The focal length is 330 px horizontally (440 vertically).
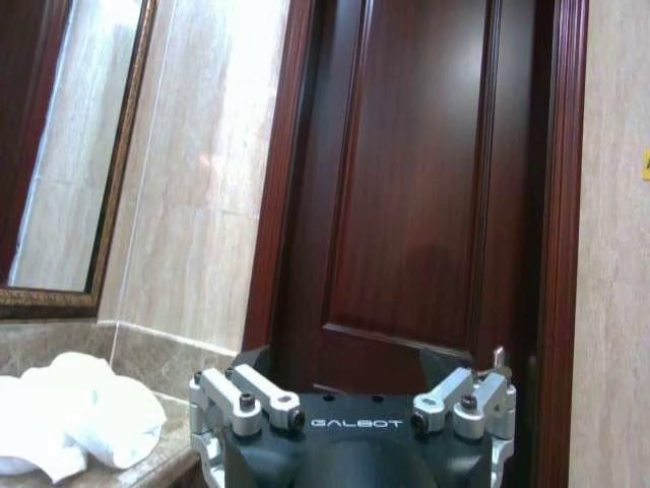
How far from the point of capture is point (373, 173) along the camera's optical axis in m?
1.015

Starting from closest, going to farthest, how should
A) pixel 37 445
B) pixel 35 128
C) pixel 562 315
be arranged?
pixel 37 445 → pixel 562 315 → pixel 35 128

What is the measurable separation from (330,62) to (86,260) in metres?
0.852

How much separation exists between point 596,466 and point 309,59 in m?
1.094

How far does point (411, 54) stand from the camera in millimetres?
1053

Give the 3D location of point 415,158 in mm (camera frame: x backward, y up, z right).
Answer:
(-1008, 201, 254)

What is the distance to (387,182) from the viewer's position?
1.007 meters

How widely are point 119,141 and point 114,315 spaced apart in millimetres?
352

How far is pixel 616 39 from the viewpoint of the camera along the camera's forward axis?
906 mm

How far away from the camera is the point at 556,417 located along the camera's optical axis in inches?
30.70

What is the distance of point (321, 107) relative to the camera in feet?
3.492

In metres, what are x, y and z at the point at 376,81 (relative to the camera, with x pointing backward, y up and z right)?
(-1.053, 0.393, 0.139)

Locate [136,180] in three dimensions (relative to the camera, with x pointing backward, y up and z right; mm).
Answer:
(-955, 144, -573)

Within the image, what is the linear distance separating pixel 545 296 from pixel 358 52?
0.769m

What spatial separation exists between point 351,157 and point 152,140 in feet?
1.977

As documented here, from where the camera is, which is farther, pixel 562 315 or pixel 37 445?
pixel 562 315

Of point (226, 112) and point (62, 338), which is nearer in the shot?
point (62, 338)

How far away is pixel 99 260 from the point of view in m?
0.807

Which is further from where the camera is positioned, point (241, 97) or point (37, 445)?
point (241, 97)

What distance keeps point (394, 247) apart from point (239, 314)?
18.35 inches

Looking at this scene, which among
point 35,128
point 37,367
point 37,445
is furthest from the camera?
point 35,128

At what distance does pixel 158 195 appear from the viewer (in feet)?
3.133

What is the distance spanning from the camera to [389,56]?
3.479ft
